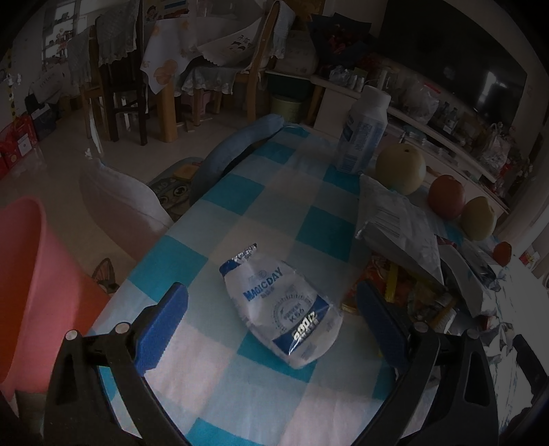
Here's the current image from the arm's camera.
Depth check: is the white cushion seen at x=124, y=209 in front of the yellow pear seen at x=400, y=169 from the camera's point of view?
yep
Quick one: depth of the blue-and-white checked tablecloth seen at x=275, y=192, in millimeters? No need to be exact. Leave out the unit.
237
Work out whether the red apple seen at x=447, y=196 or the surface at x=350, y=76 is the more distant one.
surface at x=350, y=76
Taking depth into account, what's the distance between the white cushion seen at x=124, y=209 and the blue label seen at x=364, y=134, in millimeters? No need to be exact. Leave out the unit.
308
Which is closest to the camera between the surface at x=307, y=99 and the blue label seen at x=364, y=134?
blue label seen at x=364, y=134
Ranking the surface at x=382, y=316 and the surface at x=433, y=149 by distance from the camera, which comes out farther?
surface at x=433, y=149
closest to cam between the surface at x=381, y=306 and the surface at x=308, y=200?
surface at x=381, y=306
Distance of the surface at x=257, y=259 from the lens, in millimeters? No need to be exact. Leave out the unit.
153
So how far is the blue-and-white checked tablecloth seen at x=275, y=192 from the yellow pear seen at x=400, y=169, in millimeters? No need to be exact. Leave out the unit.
185
